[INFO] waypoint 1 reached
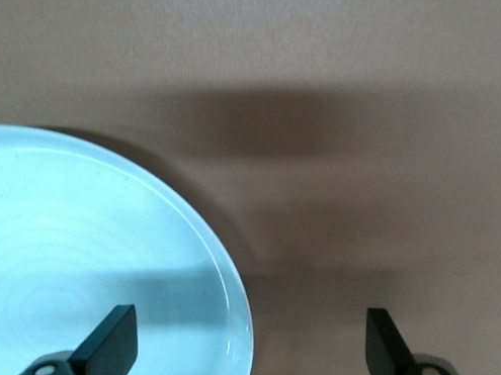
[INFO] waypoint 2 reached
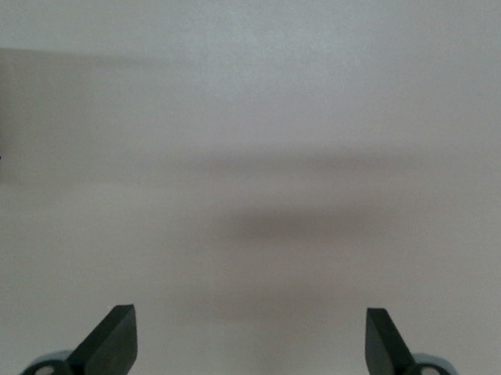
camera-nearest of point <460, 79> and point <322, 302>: point <460, 79>
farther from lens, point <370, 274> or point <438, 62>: point <370, 274>
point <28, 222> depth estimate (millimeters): 596
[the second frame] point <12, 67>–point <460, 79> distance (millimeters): 605
